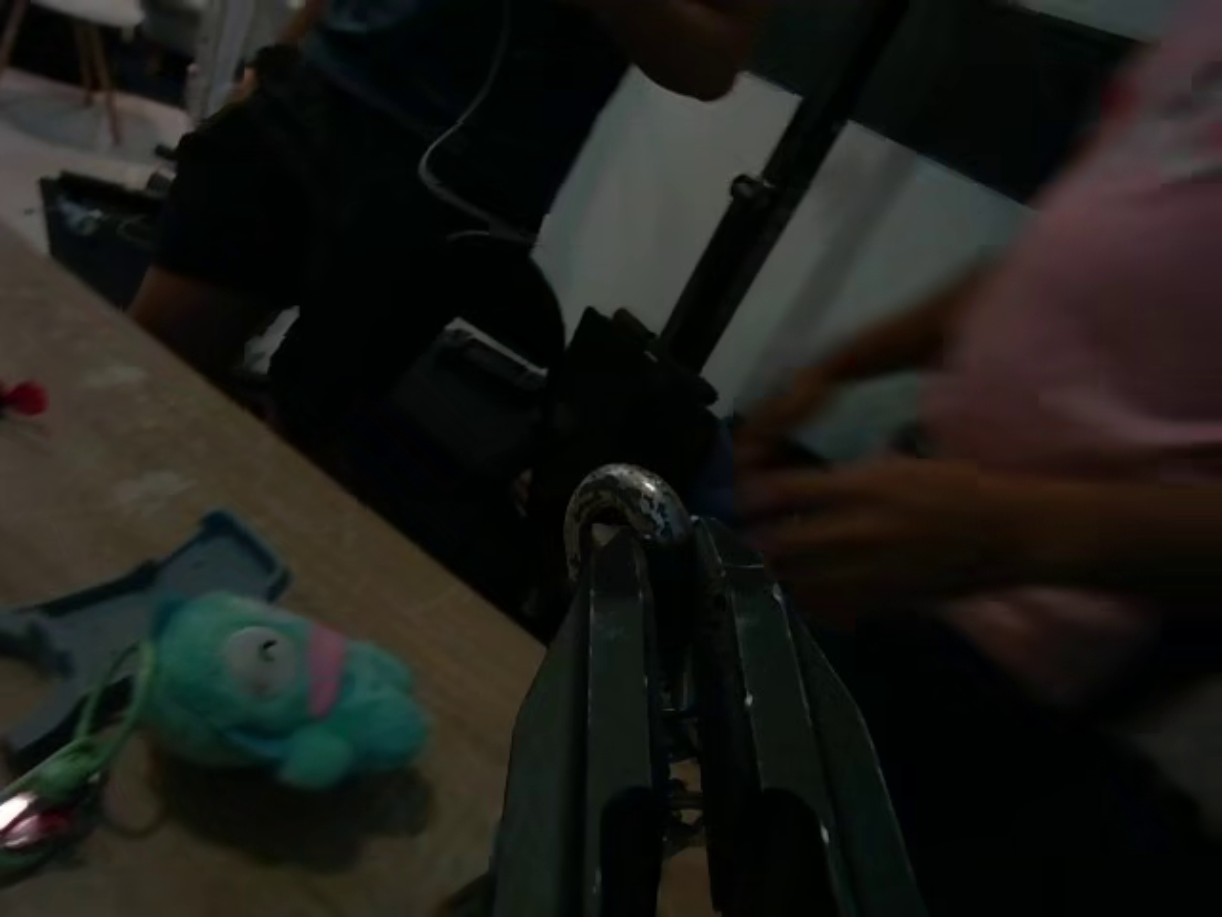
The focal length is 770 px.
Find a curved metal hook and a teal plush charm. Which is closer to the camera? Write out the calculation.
Curved metal hook: pixel (625, 491), depth ≈ 10.6 cm
Teal plush charm: pixel (256, 686), depth ≈ 24.6 cm
Comparison: 10.6 < 24.6
Closer to the camera: curved metal hook
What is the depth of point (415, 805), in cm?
28.7
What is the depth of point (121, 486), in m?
0.36
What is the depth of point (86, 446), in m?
0.37
